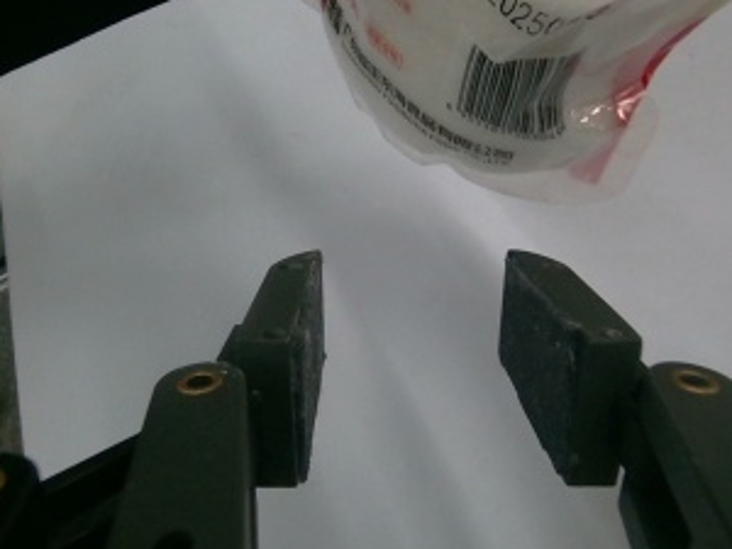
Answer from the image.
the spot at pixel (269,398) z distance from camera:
7.3 centimeters
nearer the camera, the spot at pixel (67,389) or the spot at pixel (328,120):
the spot at pixel (67,389)
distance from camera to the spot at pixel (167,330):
22.7 centimeters
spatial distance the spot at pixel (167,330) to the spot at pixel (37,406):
6.0 centimeters
